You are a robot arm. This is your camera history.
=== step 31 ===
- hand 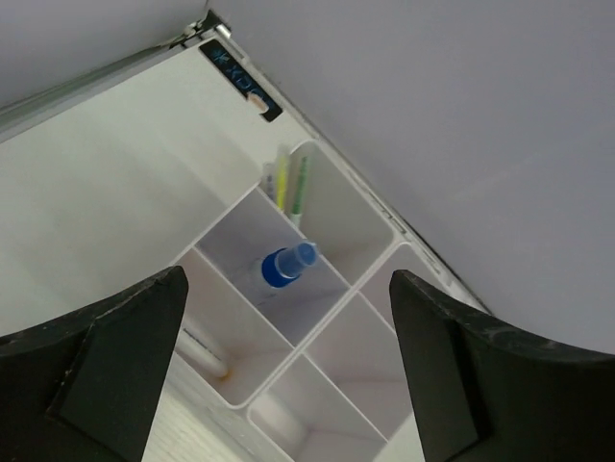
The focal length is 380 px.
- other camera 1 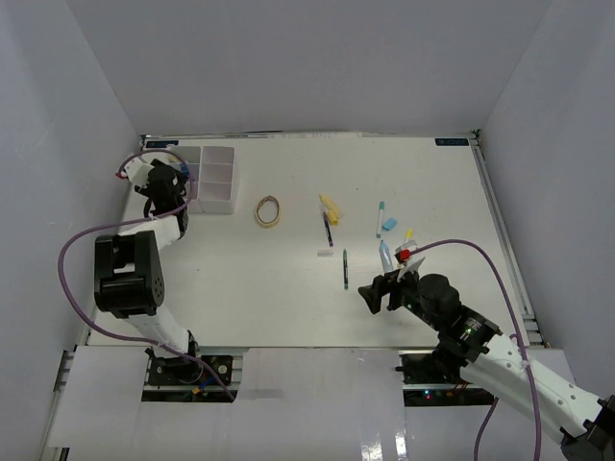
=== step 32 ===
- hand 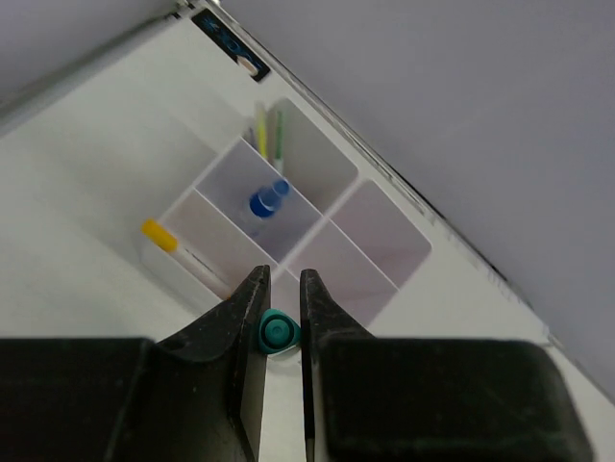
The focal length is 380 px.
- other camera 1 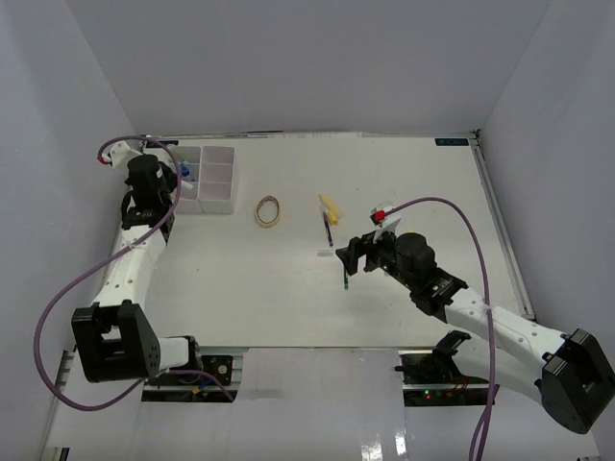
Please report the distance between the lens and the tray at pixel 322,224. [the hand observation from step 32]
31.4cm

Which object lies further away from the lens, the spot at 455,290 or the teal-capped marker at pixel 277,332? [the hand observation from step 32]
the spot at 455,290

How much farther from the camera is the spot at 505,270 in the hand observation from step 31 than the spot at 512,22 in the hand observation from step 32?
13.9cm

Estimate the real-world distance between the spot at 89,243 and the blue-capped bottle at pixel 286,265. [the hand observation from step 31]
16.1cm

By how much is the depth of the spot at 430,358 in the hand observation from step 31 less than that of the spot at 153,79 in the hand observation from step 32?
30.1cm

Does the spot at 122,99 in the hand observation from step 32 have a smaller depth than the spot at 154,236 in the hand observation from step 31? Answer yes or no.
no

